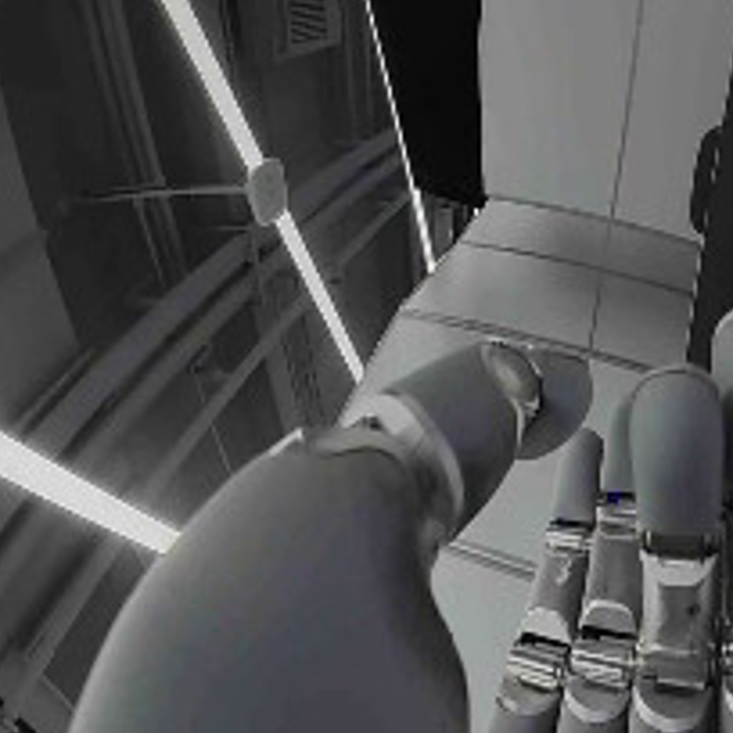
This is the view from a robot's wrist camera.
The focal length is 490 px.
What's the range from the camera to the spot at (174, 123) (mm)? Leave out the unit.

2803

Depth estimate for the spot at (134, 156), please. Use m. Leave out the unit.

2.775

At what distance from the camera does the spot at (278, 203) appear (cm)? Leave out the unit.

211.5

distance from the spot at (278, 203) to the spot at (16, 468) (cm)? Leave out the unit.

130.5

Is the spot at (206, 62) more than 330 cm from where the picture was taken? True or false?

False.

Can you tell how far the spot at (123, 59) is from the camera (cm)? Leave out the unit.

264.0

